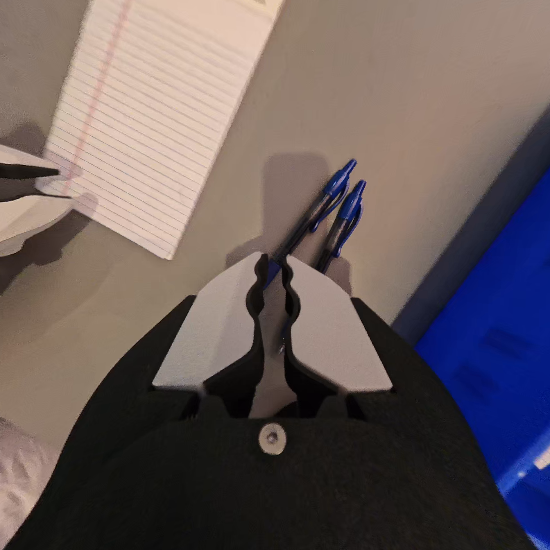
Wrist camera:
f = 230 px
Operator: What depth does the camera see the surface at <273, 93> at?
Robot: 166 millimeters.
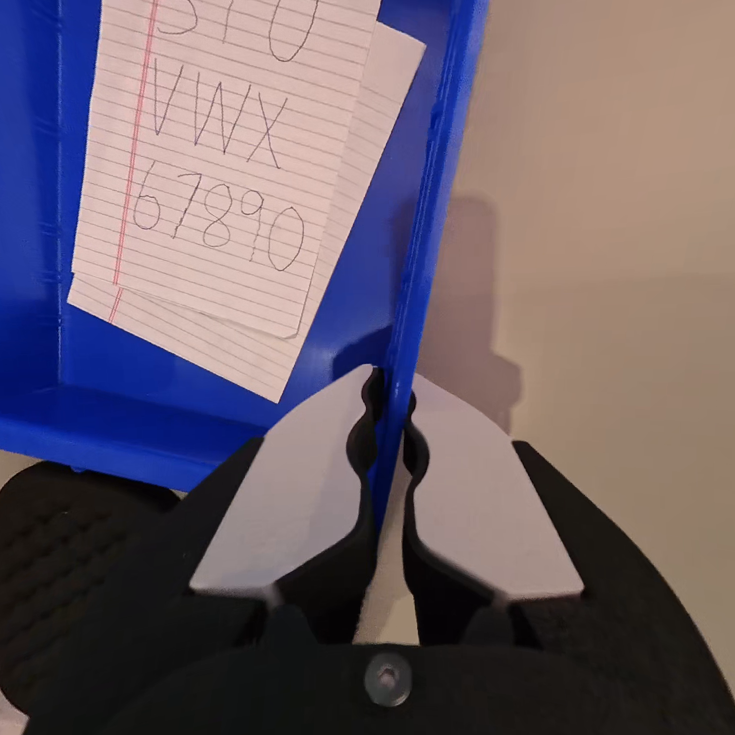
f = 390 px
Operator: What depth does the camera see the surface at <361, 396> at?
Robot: 110 millimeters.
